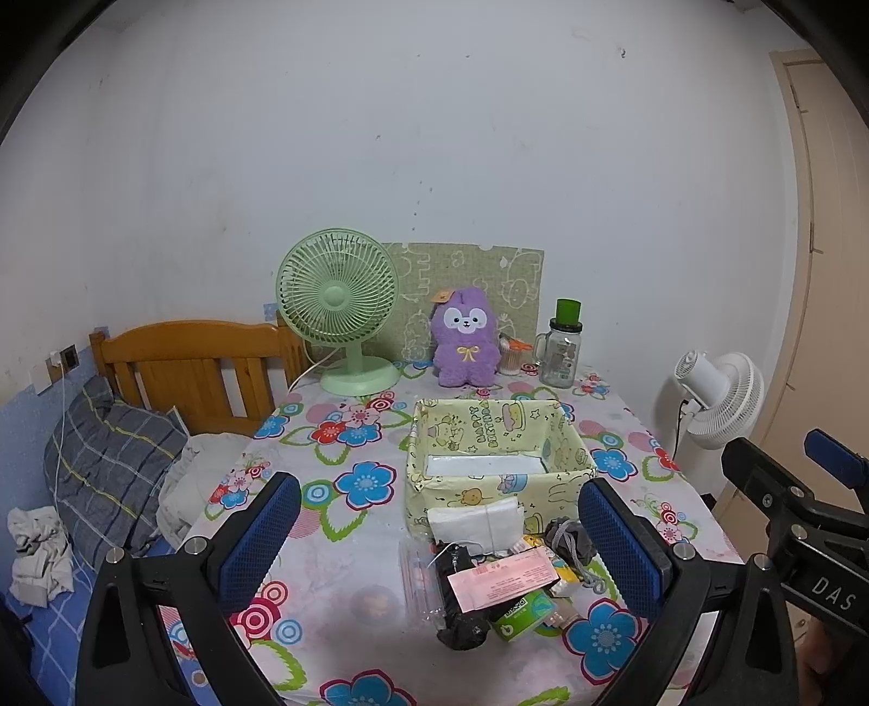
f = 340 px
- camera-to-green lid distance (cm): 64.6
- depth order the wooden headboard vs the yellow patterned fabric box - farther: wooden headboard
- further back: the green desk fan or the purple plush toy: purple plush toy
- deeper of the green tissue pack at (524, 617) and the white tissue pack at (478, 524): white tissue pack
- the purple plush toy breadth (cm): 13.7
